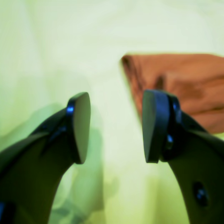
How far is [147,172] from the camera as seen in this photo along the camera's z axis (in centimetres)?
20.6

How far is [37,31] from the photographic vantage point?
0.660 feet

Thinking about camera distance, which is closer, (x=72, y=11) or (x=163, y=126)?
(x=163, y=126)

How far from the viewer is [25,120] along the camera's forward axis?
17.1 centimetres

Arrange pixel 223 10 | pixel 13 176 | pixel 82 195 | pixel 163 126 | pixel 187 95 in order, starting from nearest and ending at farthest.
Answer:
pixel 13 176 < pixel 163 126 < pixel 82 195 < pixel 187 95 < pixel 223 10

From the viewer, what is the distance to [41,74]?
18.9 cm

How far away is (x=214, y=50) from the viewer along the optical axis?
357mm

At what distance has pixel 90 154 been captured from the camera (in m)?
0.185

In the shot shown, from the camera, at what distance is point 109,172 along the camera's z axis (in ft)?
0.617

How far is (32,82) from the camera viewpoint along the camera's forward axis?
0.183 meters

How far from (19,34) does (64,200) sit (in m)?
0.183

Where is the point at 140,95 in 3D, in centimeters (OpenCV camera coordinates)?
(3.9, -2.2, 23.2)

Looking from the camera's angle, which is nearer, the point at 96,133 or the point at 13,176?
the point at 13,176

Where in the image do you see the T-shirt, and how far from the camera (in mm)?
(213, 90), 294 mm

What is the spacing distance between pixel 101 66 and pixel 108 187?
14.8 centimetres

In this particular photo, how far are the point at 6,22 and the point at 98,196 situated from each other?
0.212 meters

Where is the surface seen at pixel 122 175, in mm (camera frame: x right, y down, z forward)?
(13, 73, 193)

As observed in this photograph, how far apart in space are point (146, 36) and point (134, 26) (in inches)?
0.98
